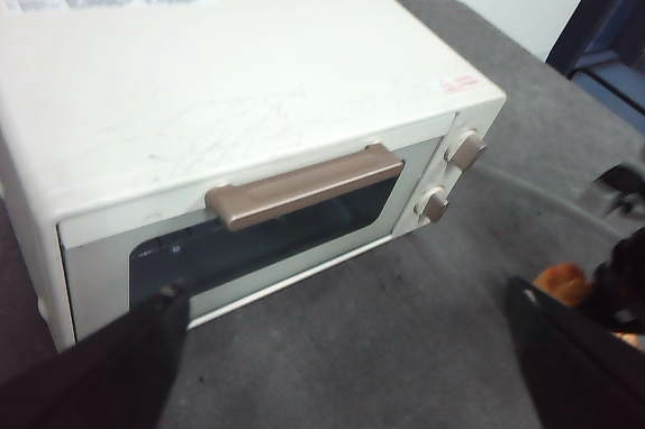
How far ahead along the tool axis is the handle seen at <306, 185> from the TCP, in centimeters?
Roughly 18.3 cm
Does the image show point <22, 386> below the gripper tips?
Yes
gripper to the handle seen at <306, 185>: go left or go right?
Left
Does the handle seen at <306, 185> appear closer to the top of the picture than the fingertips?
Yes
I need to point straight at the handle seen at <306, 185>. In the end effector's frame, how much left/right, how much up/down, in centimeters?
2.7 cm to the left / 4.6 cm down
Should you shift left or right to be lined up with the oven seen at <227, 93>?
Left
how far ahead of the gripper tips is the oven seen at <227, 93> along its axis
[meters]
Roughly 0.223 m
